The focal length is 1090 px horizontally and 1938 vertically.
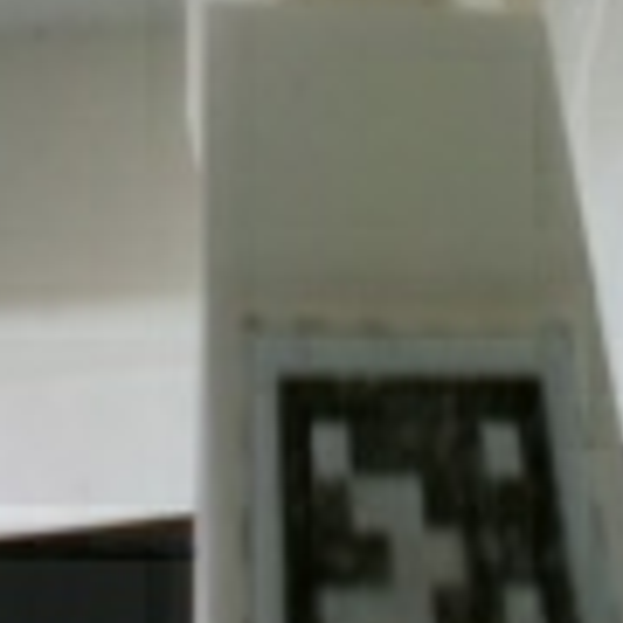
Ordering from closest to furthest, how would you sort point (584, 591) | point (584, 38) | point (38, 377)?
1. point (584, 591)
2. point (584, 38)
3. point (38, 377)

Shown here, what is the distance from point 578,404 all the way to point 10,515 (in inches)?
3.42

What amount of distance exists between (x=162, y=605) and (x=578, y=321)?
0.145 metres

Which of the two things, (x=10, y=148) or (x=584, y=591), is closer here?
(x=584, y=591)

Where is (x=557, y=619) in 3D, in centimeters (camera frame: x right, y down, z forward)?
(1.7, 1.2, 7.8)

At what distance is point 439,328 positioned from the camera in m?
0.086

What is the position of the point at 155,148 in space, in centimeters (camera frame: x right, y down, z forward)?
(-2.0, -1.2, 13.7)

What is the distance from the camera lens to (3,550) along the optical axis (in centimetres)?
20.6

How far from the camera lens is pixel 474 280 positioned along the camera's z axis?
0.088 metres

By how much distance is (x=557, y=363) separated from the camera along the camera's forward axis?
8.6cm

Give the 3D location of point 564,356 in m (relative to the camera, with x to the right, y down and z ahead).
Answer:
(0.020, 0.002, 0.086)

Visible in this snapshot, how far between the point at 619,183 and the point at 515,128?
1.34 inches

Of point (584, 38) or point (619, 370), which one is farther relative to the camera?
point (619, 370)

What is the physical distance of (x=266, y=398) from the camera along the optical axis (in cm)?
8.3

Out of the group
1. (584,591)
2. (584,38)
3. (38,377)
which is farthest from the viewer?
(38,377)

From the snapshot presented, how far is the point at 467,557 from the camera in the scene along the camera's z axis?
0.261 ft

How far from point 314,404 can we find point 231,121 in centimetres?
1.8

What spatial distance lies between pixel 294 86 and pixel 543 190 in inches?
0.86

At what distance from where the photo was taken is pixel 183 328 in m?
0.132

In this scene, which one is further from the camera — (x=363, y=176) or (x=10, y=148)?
(x=10, y=148)

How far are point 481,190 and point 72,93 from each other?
6.6cm

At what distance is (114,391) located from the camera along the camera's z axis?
13.6 cm

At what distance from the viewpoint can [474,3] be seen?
0.349 ft
